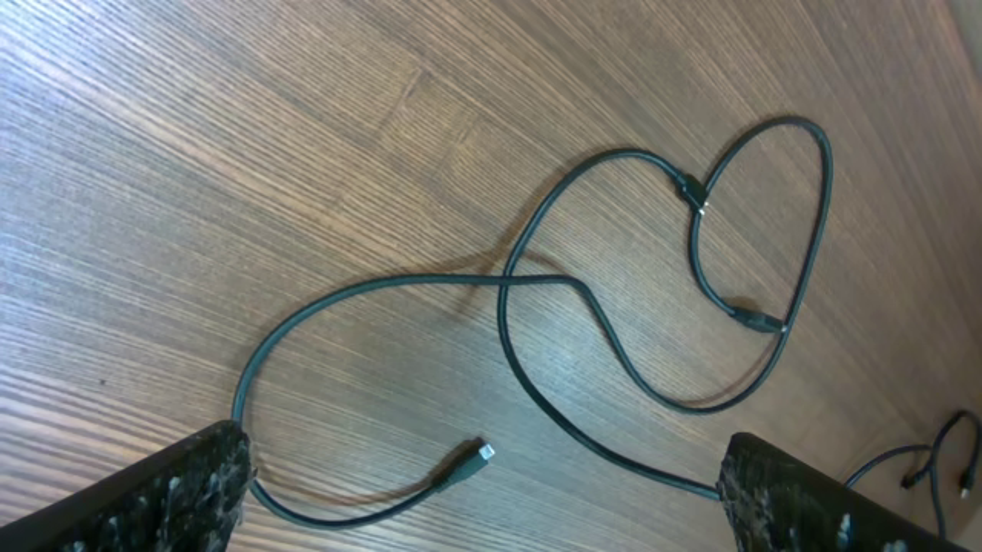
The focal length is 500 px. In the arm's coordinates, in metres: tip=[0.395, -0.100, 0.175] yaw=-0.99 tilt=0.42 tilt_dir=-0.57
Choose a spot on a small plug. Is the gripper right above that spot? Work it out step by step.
Small plug: at (468, 460)
Where the gripper would land: (356, 244)
Gap right in the image ~ 0.062 m
Gap up in the image ~ -0.150 m
Image right, in the arm's axes = (cos(yaw), sin(yaw)) = (cos(-0.99), sin(-0.99)) = (0.549, -0.836)
Image up, in the arm's axes = (-sin(yaw), cos(yaw)) = (0.836, 0.549)
Move = gap right * image right + gap up * image up = 0.062 * (0.549, -0.836) + (-0.150) * (0.836, 0.549) = (-0.091, -0.134) m
Target = tip + move = (0.395, -0.100) + (-0.091, -0.134) = (0.304, -0.234) m
Distance to move = sqrt((-0.091)**2 + (-0.134)**2) = 0.162 m
Lined up (within 0.02 m)? 0.162 >= 0.02, so no
